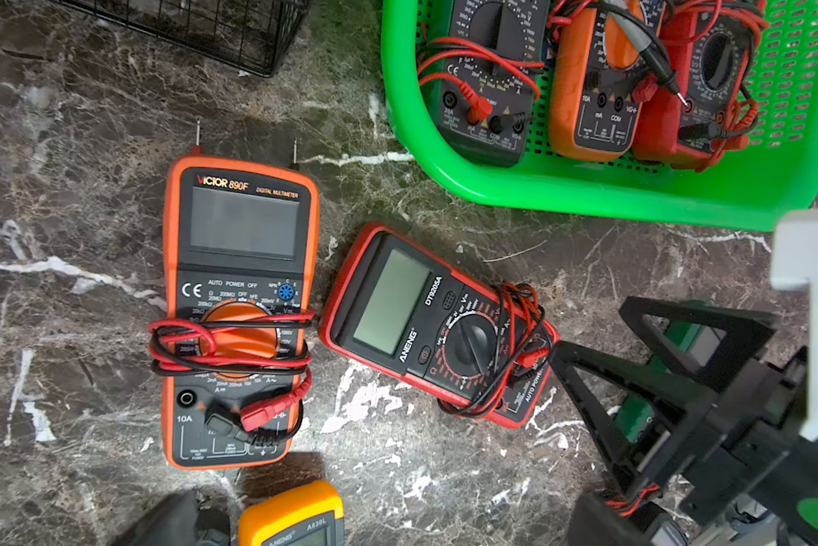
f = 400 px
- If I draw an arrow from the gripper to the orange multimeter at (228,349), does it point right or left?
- left
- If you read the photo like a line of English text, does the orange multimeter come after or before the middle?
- before
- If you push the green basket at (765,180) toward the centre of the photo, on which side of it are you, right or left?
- right
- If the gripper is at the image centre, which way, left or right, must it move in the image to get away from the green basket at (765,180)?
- left
